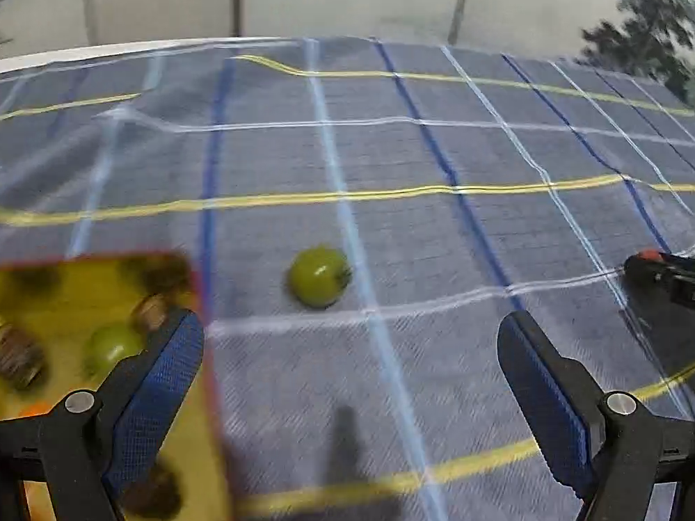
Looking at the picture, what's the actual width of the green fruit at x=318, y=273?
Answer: 0.035 metres
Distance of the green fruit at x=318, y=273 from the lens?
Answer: 0.249 metres
